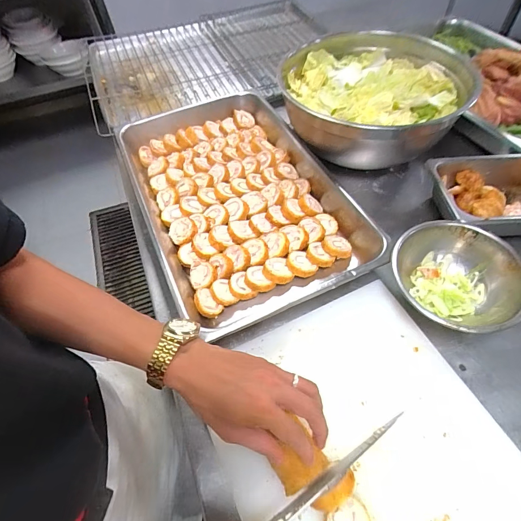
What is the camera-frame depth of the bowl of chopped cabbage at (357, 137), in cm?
66.5
